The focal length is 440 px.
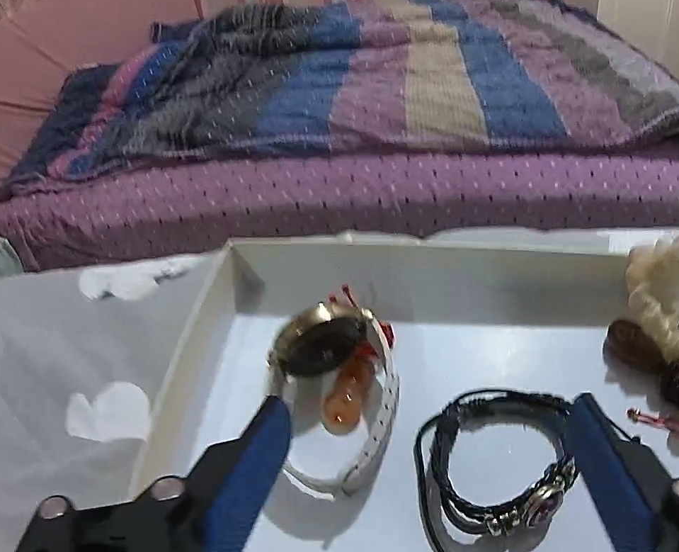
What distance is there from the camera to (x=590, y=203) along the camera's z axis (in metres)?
0.736

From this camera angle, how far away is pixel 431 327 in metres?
0.218

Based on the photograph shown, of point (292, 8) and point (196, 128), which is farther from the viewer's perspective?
point (292, 8)

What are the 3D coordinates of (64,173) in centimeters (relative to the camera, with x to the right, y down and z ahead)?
(-76.7, -27.5, 100.6)

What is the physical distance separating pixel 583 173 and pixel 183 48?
1.357 metres

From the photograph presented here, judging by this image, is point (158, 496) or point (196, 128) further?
point (196, 128)

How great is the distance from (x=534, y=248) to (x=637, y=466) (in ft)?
0.497

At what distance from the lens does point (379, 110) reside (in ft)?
2.898

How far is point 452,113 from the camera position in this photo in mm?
841

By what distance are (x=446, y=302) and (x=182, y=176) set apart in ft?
2.779

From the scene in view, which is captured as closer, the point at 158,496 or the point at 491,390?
the point at 158,496

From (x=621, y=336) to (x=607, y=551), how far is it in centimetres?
10.6

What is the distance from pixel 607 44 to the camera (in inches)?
46.27

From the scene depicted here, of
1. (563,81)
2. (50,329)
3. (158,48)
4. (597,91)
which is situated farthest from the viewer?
(158,48)

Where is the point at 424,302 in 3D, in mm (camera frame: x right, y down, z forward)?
(43, 14, 222)

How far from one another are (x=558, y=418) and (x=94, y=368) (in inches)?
9.90

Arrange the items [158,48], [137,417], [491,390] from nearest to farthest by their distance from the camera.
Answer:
[491,390] → [137,417] → [158,48]

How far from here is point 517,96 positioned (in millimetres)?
865

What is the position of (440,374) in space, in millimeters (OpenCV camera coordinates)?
(47, 47, 199)

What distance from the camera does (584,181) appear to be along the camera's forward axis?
2.426ft

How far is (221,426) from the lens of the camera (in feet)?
0.642

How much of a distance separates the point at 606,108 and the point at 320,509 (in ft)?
3.248

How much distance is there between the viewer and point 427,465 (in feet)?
0.553
